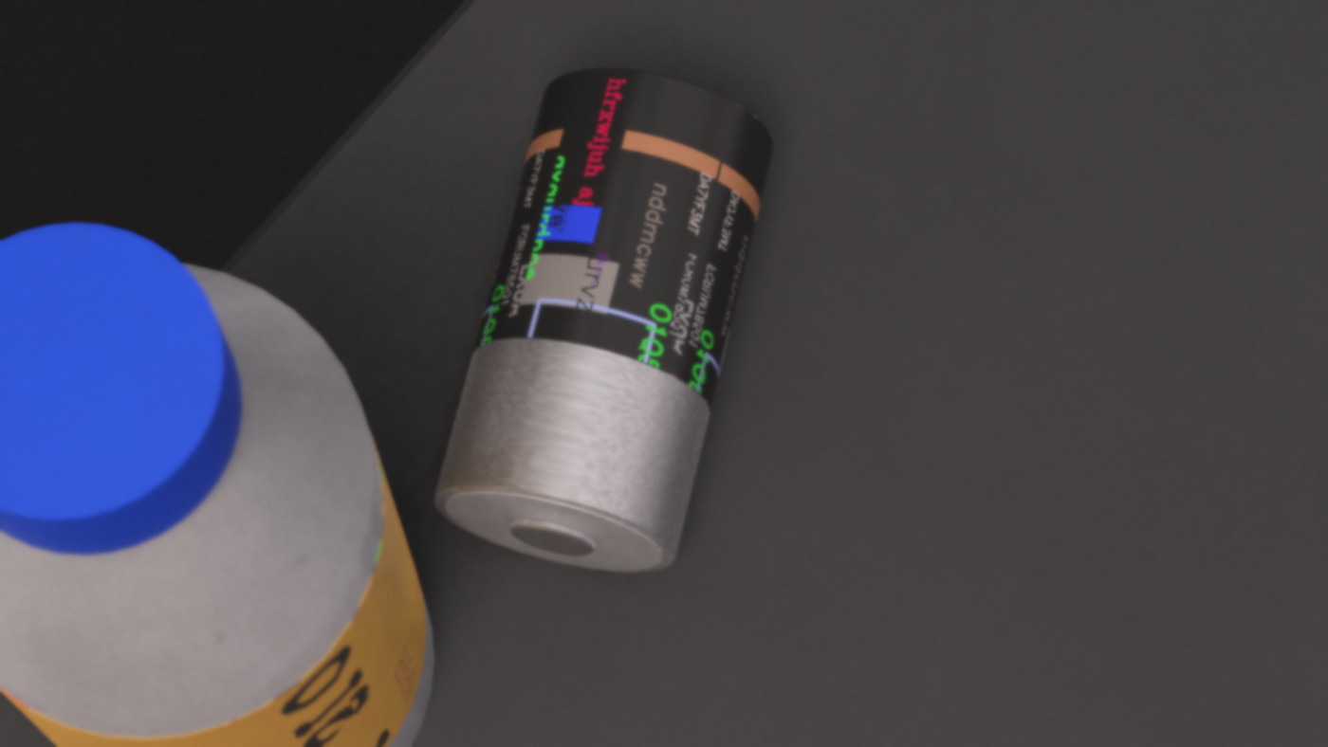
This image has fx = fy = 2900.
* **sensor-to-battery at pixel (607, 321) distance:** 377 mm.
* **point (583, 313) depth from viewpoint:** 377 mm.
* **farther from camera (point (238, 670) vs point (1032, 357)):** Point (1032, 357).
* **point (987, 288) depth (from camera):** 413 mm.
